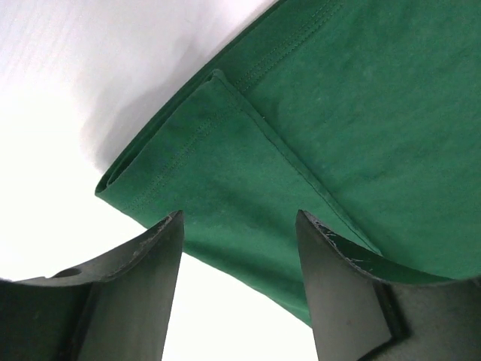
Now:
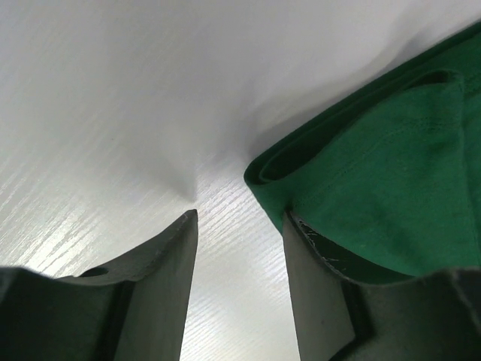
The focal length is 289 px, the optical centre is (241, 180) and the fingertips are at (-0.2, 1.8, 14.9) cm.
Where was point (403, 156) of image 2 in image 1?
[225, 144]
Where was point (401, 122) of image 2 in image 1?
[205, 116]
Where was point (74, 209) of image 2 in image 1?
out of view
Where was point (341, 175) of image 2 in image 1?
[169, 170]
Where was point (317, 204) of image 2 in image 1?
[155, 198]
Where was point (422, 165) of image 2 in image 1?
[241, 147]
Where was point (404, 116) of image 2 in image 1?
[206, 111]
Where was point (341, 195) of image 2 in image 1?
[179, 186]
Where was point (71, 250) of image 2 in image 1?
out of view
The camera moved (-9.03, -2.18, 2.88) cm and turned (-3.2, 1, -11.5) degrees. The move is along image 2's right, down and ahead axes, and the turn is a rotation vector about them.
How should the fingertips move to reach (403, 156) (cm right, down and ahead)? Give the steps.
In image 1: (225, 144)
Lens distortion: small
Corrected for the turn = (225, 144) rotated by (3.2, -1, 11.5) degrees = (229, 125)
Shift in x = 229 - 403 = -174 px
Pixels from centre = 229 - 241 = -12 px
Depth = (focal length * move right - pixels from centre * move ahead) / shift = (289 * (-9.03) - (-12) * 2.88) / (-174) = (-2609.67 - (-34.56)) / (-174) = -2575.11 / (-174) = 14.8 cm
Right of the camera = (x - centre x) * depth / focal length = (403 - 241) * 14.8 / 289 = 8.3 cm
Down from the camera = (y - centre y) * depth / focal length = (156 - 180) * 14.8 / 289 = -1.2 cm
Offset = (right, down, depth) - fingertips = (8.3, -1.2, 14.8) - (-0.2, 1.8, 14.9) = (8.5, -3.0, -0.1) cm
Between the fingers? no
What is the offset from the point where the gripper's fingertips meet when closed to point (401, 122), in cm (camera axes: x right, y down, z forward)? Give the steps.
In image 1: (205, 116)
Lens distortion: small
Corrected for the turn = (205, 116) rotated by (3.2, -1, 11.5) degrees = (215, 92)
Shift in x = 215 - 401 = -186 px
Pixels from centre = 215 - 241 = -26 px
Depth = (focal length * move right - pixels from centre * move ahead) / shift = (289 * (-9.03) - (-26) * 2.88) / (-186) = (-2609.67 - (-74.88)) / (-186) = -2534.79 / (-186) = 13.6 cm
Right of the camera = (x - centre x) * depth / focal length = (401 - 241) * 13.6 / 289 = 7.5 cm
Down from the camera = (y - centre y) * depth / focal length = (122 - 180) * 13.6 / 289 = -2.7 cm
Offset = (right, down, depth) - fingertips = (7.5, -2.7, 13.6) - (-0.2, 1.8, 14.9) = (7.7, -4.5, -1.3) cm
Between the fingers? no
